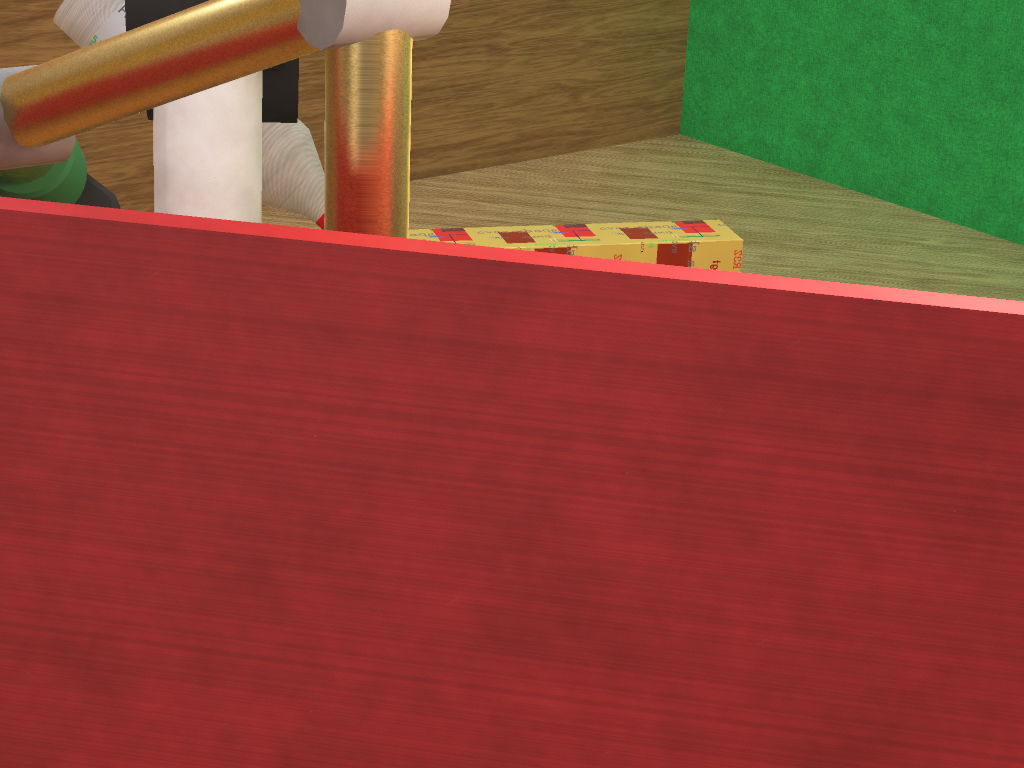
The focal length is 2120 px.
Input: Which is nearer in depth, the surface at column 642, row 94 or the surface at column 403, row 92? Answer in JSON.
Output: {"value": "surface at column 403, row 92"}
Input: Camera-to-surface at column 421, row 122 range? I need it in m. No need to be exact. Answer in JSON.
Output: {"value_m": 5.5}
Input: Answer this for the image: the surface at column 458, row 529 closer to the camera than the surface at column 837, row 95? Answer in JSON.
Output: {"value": true}
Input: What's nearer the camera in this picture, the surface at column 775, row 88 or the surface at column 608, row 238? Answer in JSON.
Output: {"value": "surface at column 608, row 238"}
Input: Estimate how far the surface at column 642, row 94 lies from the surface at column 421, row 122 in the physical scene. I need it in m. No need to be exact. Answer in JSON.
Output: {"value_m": 0.8}
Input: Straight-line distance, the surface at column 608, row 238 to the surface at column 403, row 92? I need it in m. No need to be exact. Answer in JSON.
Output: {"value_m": 0.6}
